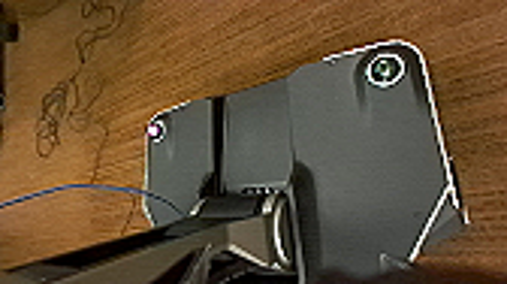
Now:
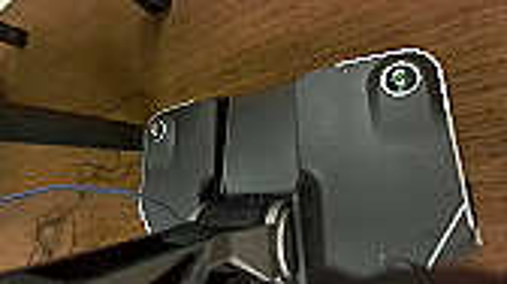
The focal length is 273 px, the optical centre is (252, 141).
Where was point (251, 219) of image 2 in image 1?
[249, 209]
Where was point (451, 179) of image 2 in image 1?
[436, 165]
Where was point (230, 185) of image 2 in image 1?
[230, 179]
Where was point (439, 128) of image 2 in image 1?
[423, 116]
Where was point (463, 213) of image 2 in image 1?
[448, 194]
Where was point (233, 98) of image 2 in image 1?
[229, 96]
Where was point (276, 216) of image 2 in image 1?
[273, 203]
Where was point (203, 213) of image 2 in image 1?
[203, 207]
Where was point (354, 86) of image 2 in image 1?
[342, 79]
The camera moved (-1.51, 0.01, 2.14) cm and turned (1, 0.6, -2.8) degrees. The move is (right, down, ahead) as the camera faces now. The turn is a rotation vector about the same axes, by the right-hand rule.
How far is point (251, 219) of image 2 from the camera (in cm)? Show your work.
Match in image 1: (249, 209)
Lens distortion: small
With the camera's turn undone = (249, 209) rotated by (-1, -0.6, 2.8) degrees = (243, 214)
Parallax in x = 243 - 251 = -8 px, too small to triangulate
Estimated depth ≈ 41.1 cm
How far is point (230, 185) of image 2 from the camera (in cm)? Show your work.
Match in image 1: (230, 179)
Lens distortion: small
With the camera's turn undone = (230, 179) rotated by (-1, -0.6, 2.8) degrees = (225, 183)
Parallax in x = 225 - 230 = -5 px, too small to triangulate
Estimated depth ≈ 59.2 cm
